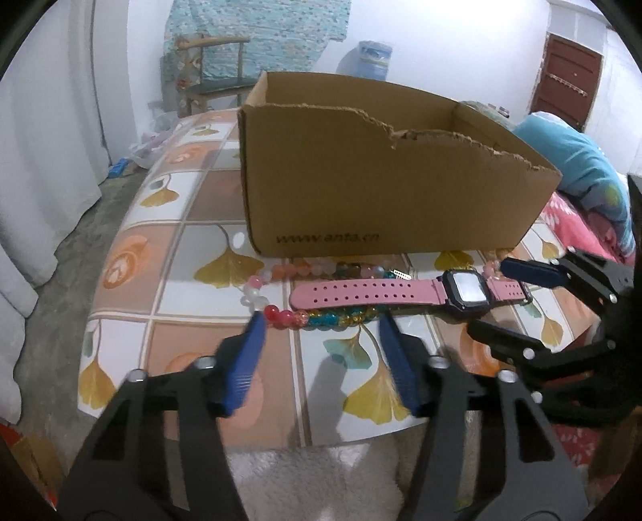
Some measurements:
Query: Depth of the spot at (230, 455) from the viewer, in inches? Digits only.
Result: 3.8
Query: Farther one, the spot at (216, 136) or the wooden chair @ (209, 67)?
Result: wooden chair @ (209, 67)
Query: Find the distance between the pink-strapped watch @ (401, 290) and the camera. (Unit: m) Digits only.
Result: 0.171
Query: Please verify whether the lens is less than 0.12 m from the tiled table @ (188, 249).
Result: No
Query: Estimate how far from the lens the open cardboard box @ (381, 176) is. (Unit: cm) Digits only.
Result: 14.9
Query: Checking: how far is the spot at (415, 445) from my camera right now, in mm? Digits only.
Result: 110
